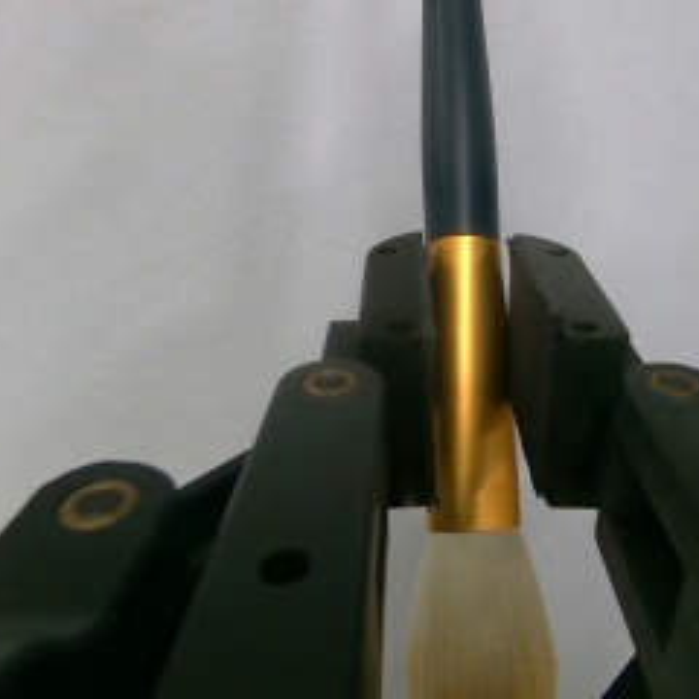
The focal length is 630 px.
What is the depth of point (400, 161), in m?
0.170
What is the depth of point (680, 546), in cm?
6.6
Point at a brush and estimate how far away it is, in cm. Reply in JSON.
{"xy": [479, 630], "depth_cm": 9.0}
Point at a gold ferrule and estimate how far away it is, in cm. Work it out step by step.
Location: (476, 444)
Edges: (473, 237), (473, 531)
Size in the image = 531 - 237 = 294 px
Real size: about 4.8 cm
Depth = focal length * real size / size in the image = 630 * 4.8 / 294 = 10.3 cm
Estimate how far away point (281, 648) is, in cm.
4.8
